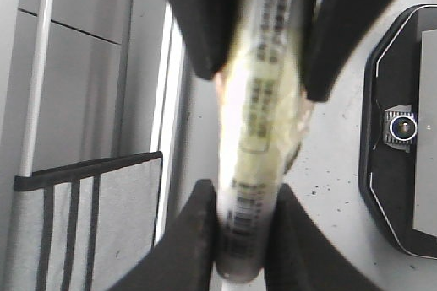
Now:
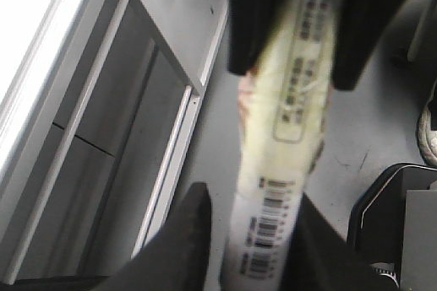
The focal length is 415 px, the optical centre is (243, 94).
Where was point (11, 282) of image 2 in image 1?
[28, 175]
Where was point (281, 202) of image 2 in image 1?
moved
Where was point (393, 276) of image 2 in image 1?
[411, 116]
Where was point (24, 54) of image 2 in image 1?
out of view
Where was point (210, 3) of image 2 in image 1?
out of view
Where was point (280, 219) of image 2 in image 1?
moved
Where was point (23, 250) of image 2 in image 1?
[30, 143]
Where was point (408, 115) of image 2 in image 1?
out of view
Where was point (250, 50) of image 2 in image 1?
moved
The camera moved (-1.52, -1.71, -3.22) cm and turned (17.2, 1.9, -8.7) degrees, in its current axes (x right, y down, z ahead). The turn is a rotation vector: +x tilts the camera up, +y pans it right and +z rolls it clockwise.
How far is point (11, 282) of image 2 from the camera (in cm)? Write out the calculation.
Same point in image 1: (28, 175)
Lens distortion: small
Corrected for the turn = (28, 175) rotated by (-17.2, -1.9, 8.7) degrees = (-34, 279)
Parallax in x = -34 - 11 = -45 px
Pixels from centre = -34 - 243 = -277 px
Depth = (focal length · move right - pixels from centre · move ahead) / parallax = (415 · (-1.52) - (-277) · (-3.22)) / (-45) = (-630.8 - 891.94) / (-45) = -1522.74 / (-45) = 33.8 cm
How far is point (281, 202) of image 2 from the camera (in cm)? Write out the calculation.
Same point in image 1: it moved, so can't triangulate
Estimated depth ≈ 8.5 cm
